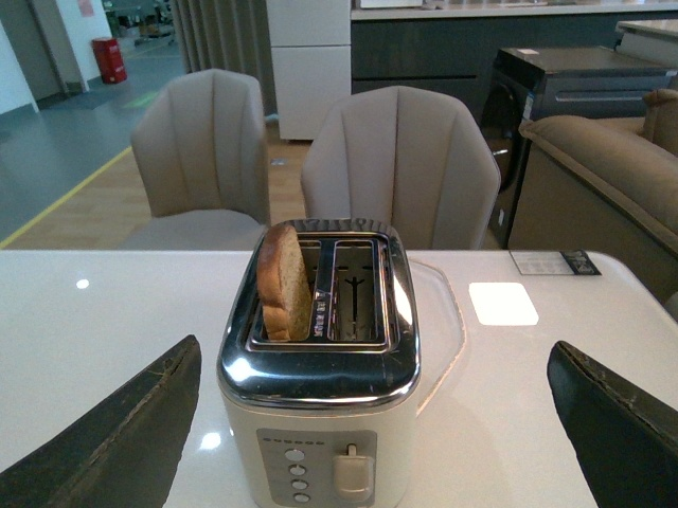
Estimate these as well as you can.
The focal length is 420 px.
What distance is the sofa seen at (603, 168) from the camera at in mm?
1245
Am I right that the surface at (290, 375) is closer to the camera than the bread seen at (285, 280), or not?
Yes
Is the surface at (150, 393) or the surface at (299, 334) the nearer one?
surface at (150, 393)
Camera-to-surface at (124, 324) range in mm?
618
